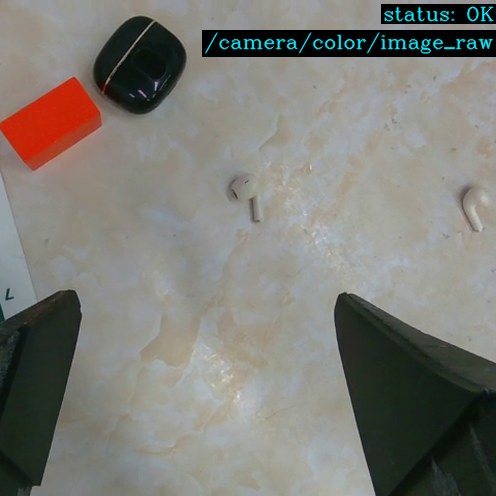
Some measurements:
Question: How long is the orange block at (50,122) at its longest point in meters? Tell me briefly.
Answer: Somewhere around 0.050 m.

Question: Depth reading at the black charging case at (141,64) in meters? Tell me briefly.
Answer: Around 0.254 m.

